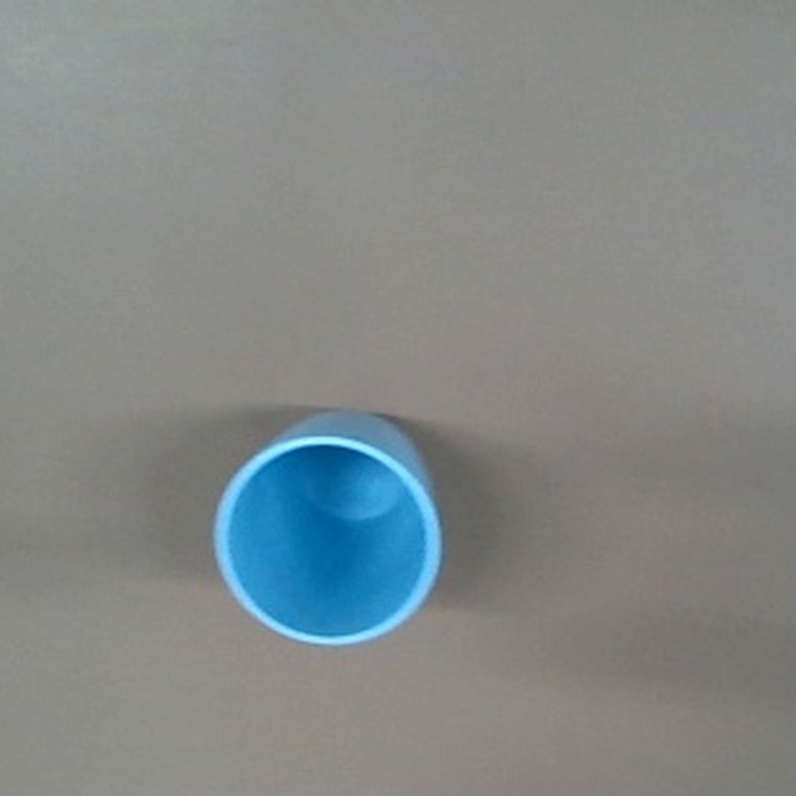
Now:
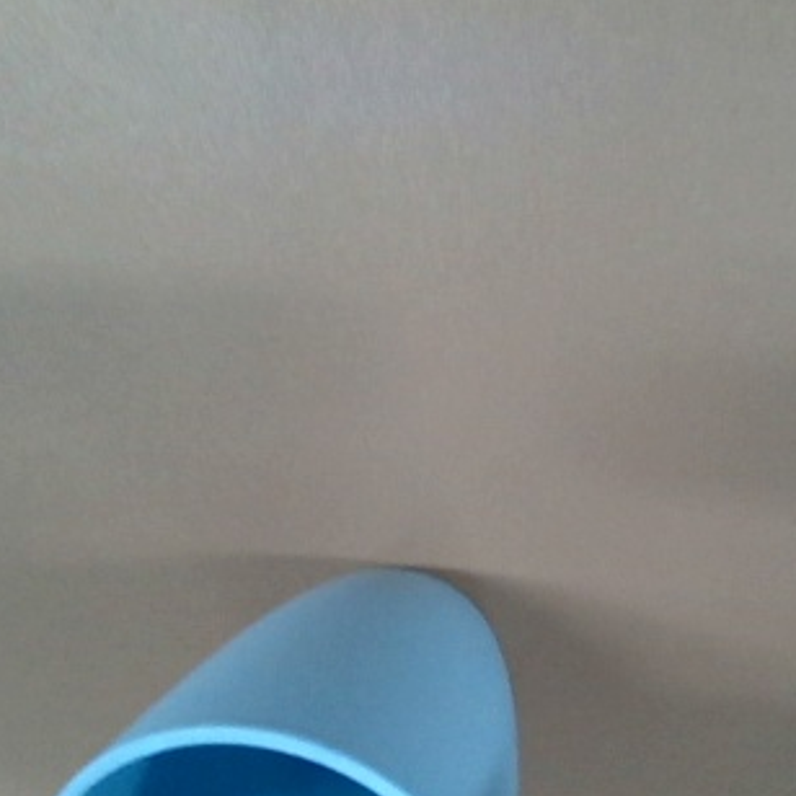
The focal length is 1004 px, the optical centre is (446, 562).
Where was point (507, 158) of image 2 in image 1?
[399, 225]
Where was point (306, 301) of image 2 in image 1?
[290, 291]
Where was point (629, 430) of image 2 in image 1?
[458, 366]
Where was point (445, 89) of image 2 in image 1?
[369, 188]
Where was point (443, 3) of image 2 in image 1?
[370, 147]
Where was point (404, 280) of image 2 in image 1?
[343, 283]
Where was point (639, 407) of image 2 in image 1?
[463, 354]
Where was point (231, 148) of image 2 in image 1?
[254, 208]
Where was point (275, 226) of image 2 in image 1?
[275, 250]
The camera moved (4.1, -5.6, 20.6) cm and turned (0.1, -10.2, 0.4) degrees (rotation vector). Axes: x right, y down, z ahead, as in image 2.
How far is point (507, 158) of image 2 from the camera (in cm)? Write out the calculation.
Match in image 1: (399, 225)
Lens distortion: small
With the camera's turn undone = (399, 225) rotated by (-0.1, 10.2, -0.4) degrees = (576, 224)
Parallax in x = 576 - 507 = 69 px
Pixels from centre = 576 - 446 = 130 px
Depth = (focal length * move right - pixels from centre * move ahead) / parallax = (1004 * 4.1 - 130 * 20.6) / 69 = (4116.4 - 2678) / 69 = 1438.4 / 69 = 20.8 cm
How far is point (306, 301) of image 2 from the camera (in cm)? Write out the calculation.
Match in image 1: (290, 291)
Lens distortion: small
With the camera's turn undone = (290, 291) rotated by (-0.1, 10.2, -0.4) degrees = (468, 297)
Parallax in x = 468 - 306 = 162 px
Pixels from centre = 468 - 446 = 22 px
Depth = (focal length * move right - pixels from centre * move ahead) / parallax = (1004 * 4.1 - 22 * 20.6) / 162 = (4116.4 - 453.2) / 162 = 3663.2 / 162 = 22.6 cm
